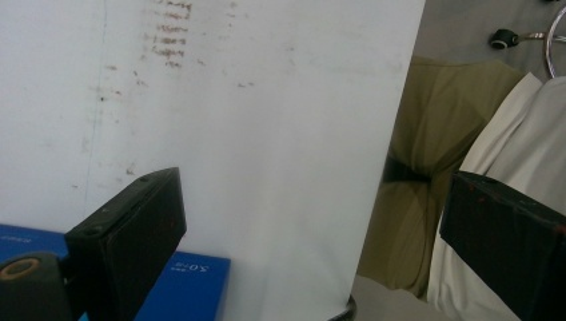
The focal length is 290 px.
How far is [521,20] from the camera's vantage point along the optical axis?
938 millimetres

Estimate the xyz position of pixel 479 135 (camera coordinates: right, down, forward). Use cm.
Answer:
(25.9, -3.4, 37.8)

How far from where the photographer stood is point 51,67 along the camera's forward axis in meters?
0.271

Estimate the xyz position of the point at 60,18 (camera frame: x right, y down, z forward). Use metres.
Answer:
(-0.206, -0.133, 0.267)

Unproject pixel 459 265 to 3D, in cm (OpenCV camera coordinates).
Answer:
(23.0, 13.5, 37.5)

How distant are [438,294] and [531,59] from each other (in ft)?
3.174

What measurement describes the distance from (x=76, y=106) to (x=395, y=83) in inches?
12.28

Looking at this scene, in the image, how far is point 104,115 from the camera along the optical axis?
0.279 metres

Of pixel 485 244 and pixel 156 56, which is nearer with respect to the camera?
pixel 485 244

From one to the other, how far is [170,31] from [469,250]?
0.290 metres

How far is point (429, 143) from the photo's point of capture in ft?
1.389

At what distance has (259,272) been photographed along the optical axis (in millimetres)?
307

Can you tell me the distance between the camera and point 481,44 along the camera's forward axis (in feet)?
3.081

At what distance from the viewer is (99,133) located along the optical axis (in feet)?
0.922

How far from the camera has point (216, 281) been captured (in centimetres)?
26.3

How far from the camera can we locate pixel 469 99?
1.324ft

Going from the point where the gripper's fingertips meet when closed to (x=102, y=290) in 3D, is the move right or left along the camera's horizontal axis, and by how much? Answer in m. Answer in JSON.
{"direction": "left", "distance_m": 0.049}

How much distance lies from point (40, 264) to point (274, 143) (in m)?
0.240

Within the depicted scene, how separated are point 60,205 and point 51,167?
0.038 meters

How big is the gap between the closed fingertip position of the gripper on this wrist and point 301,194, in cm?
18.8

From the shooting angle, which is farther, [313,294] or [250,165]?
[313,294]

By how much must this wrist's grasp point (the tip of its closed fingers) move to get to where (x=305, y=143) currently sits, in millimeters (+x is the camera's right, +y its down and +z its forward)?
(12, -25, 179)

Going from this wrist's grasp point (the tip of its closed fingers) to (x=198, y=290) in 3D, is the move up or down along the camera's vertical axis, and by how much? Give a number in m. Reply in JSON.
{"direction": "down", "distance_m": 0.103}

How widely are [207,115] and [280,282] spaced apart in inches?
7.49
